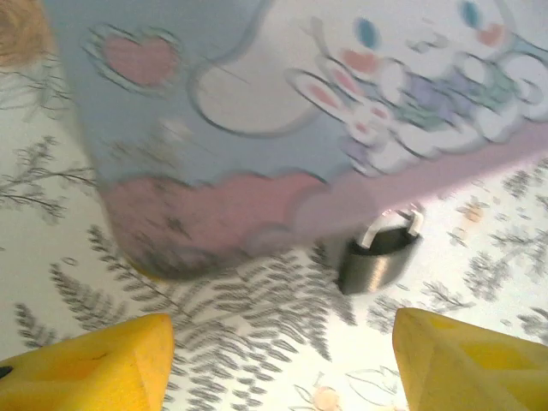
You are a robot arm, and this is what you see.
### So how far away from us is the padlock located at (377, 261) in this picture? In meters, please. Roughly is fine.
roughly 0.14 meters

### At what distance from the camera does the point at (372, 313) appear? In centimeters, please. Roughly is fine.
roughly 16 centimeters

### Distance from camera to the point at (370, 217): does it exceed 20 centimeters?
no

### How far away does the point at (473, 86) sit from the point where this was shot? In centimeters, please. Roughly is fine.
roughly 9 centimeters

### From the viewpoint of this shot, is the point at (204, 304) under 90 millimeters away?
no

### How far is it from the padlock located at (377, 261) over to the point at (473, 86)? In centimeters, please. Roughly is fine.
roughly 7 centimeters

